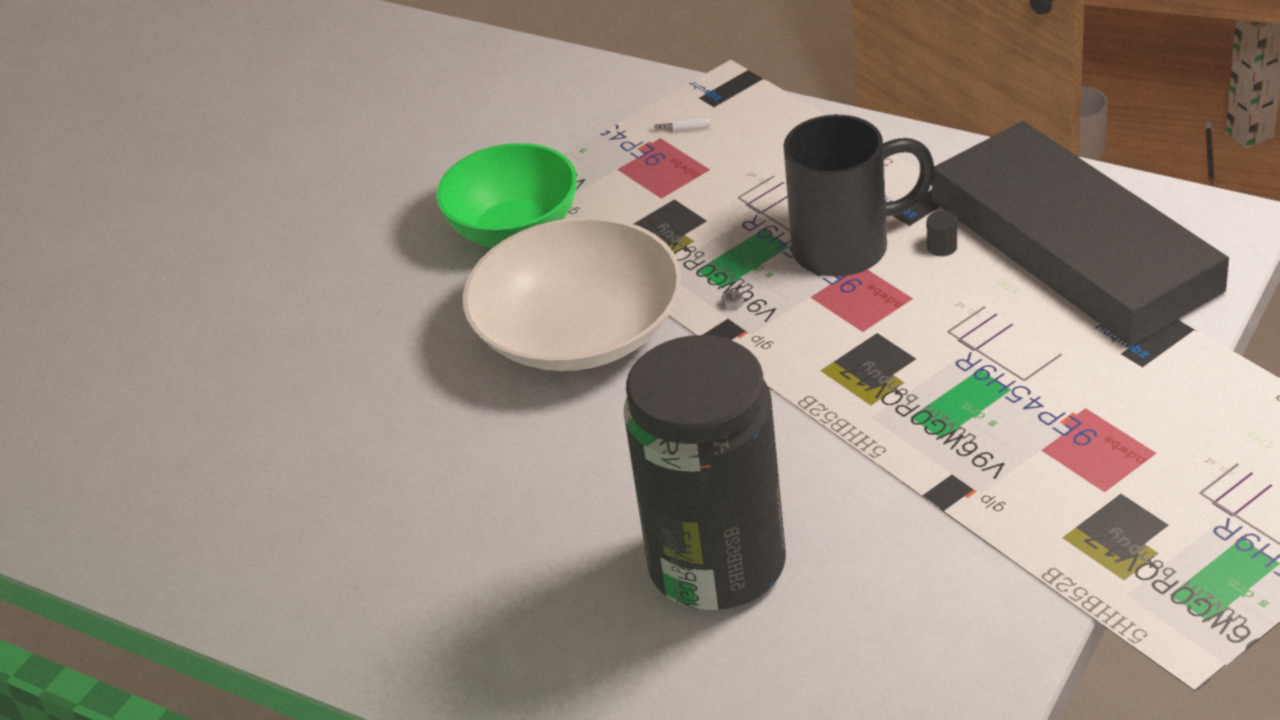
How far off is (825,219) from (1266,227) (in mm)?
298

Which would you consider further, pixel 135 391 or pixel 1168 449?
pixel 135 391

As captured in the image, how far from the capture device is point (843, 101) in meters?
3.004

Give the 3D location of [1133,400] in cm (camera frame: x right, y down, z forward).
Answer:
(30.5, 2.5, 133.4)

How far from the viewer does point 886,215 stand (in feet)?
4.803

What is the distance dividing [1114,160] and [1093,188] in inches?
56.00

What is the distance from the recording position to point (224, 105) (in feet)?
5.543

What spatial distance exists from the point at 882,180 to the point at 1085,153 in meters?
1.457

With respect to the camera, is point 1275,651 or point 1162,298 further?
point 1275,651

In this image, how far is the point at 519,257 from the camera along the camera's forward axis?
4.810 feet

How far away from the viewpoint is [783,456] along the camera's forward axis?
4.375 feet

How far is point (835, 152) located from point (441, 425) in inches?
12.84

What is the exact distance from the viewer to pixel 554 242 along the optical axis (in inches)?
57.99

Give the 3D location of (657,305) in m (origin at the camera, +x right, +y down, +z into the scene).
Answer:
(0.012, -0.036, 1.429)

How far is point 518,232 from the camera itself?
1.475 metres

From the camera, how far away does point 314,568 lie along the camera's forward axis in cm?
130.6

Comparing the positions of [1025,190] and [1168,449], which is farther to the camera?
[1025,190]

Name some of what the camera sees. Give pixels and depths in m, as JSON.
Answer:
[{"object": "jar", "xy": [705, 471], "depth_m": 1.163}, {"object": "box", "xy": [1080, 232], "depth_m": 1.412}]
